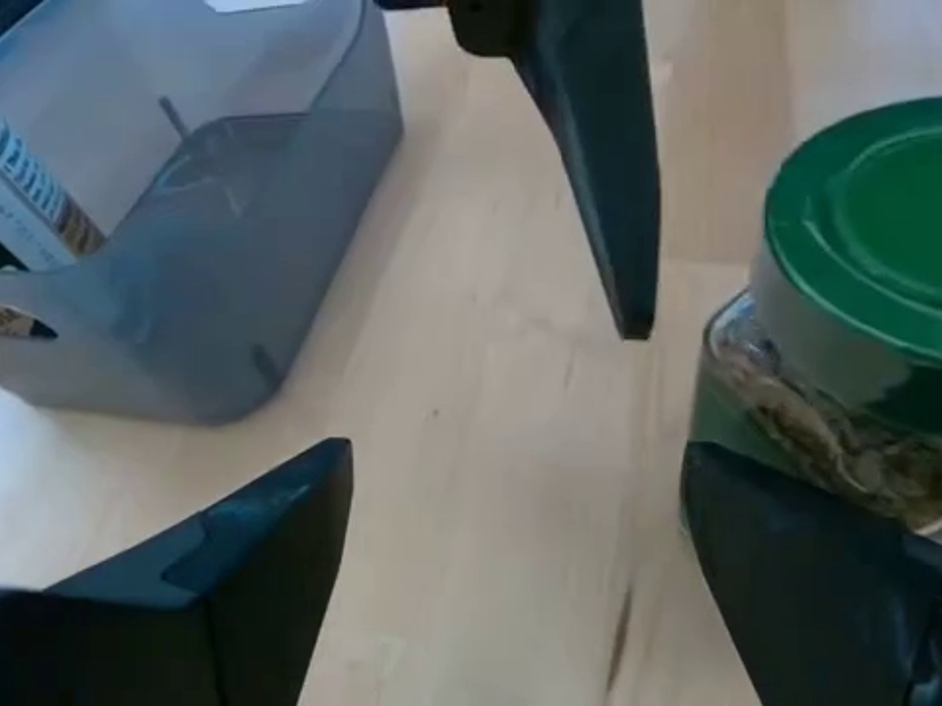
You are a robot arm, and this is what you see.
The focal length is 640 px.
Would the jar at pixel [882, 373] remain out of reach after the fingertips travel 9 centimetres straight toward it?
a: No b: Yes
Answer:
a
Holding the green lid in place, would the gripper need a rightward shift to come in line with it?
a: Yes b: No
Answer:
a
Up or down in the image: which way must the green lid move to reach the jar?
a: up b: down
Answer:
b
